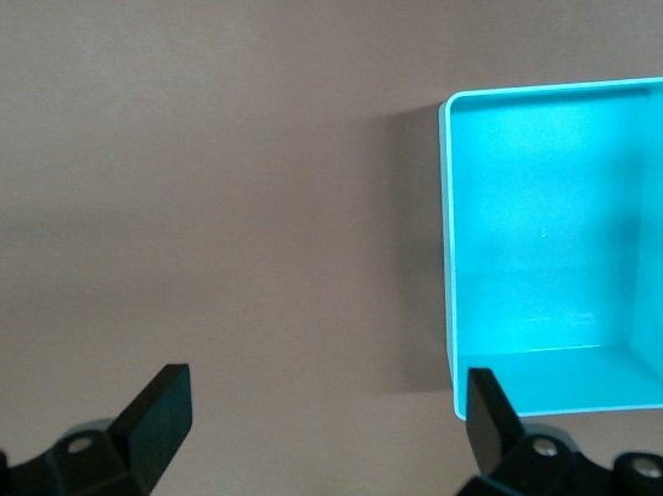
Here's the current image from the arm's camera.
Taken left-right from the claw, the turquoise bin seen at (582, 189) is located 25 centimeters to the right.
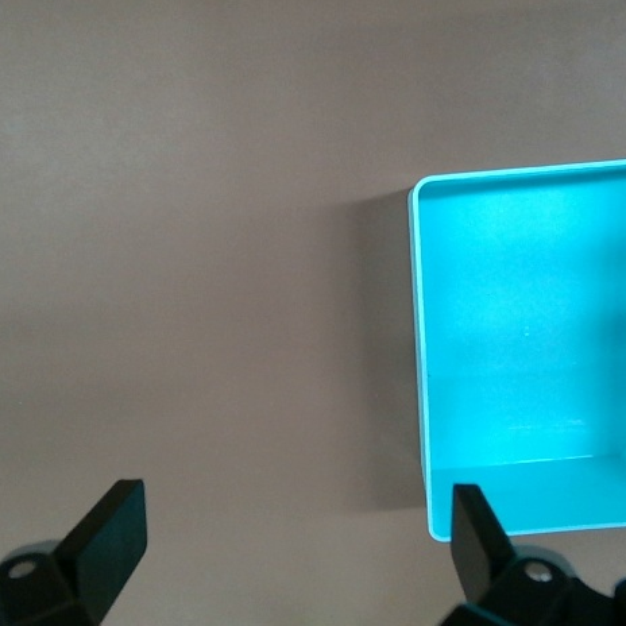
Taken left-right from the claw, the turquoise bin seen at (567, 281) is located 24 centimeters to the right.
